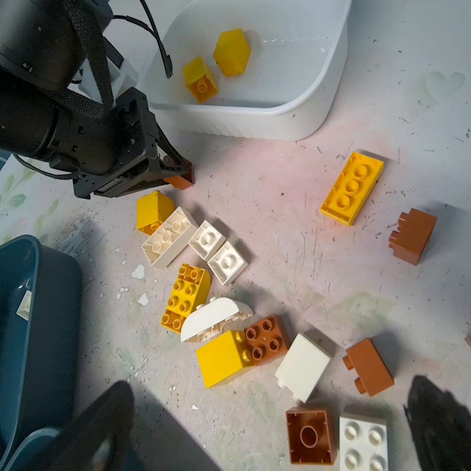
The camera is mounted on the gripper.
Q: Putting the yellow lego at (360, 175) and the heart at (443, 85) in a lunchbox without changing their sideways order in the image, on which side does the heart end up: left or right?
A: Right
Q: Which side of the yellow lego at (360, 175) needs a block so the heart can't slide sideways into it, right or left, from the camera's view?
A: Right
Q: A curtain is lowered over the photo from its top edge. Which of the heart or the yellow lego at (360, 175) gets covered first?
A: The heart
